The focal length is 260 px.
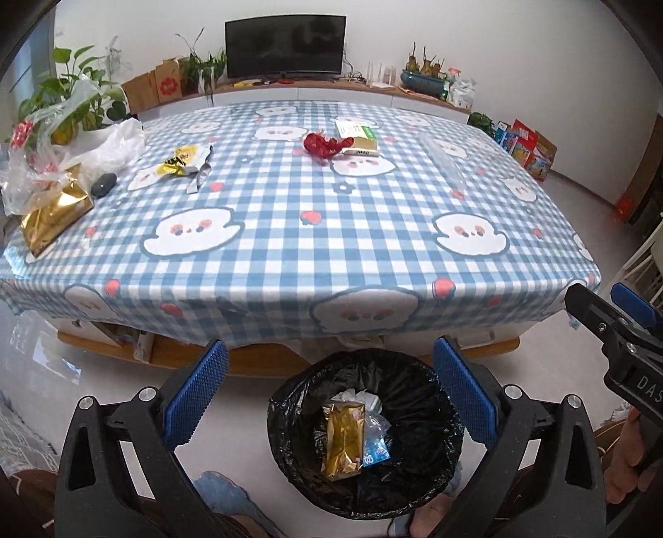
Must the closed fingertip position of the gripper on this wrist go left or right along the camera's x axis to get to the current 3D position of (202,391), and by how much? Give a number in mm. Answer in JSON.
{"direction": "left", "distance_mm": 49}

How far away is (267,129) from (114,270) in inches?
14.59

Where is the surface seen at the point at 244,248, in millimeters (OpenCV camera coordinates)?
(-83, -22, 240)

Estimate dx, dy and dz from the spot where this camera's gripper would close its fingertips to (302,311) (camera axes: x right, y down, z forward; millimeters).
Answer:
(-24, 2, 101)

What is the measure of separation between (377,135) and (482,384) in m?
0.481

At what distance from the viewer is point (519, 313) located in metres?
0.280

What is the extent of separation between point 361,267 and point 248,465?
1.804ft

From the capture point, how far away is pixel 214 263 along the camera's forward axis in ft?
0.744

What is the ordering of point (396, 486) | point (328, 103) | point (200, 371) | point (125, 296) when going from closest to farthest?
1. point (200, 371)
2. point (125, 296)
3. point (396, 486)
4. point (328, 103)

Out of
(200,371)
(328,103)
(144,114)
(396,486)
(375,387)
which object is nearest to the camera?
(200,371)

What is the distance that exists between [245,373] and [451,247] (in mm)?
418

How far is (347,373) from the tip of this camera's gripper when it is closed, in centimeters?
30.3

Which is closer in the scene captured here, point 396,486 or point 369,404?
point 396,486

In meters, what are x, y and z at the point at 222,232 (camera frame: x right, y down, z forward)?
(-0.113, -0.042, 0.252)

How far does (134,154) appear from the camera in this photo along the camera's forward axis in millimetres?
357

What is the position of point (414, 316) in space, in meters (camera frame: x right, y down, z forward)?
(0.089, 0.047, 0.251)

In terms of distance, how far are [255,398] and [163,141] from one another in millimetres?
636

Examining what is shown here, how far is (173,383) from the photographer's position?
0.072m

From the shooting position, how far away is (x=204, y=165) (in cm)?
32.0

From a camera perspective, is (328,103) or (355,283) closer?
(355,283)

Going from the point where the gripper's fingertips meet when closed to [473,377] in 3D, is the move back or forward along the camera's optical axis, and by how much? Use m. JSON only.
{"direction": "back", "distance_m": 0.055}

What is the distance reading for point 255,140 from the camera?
39.5cm

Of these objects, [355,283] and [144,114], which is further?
[144,114]

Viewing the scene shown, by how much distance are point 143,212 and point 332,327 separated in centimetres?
28.9

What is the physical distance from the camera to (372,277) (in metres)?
0.229

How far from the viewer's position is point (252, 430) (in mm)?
504

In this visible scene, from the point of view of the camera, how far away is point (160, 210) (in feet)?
0.890
